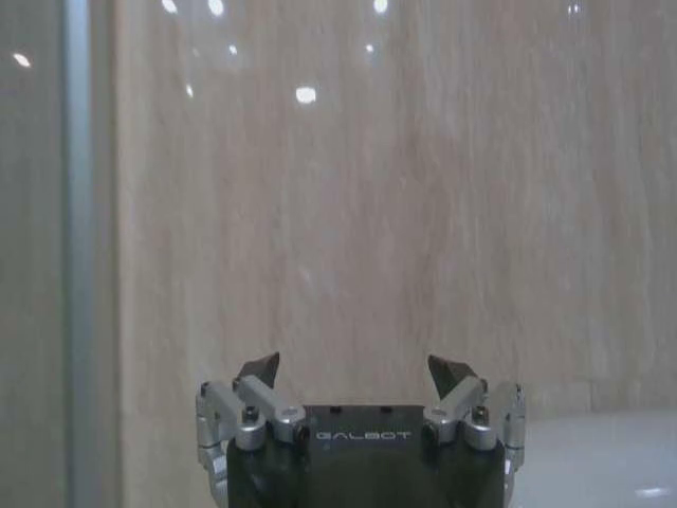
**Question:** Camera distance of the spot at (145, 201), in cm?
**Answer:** 38cm.

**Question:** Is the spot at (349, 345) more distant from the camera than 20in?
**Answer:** No.

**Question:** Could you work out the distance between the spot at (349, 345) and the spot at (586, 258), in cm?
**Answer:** 31cm.

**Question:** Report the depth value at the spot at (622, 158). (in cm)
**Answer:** 44cm.

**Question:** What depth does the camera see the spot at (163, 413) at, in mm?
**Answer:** 364mm.

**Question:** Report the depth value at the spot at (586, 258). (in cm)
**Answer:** 43cm.

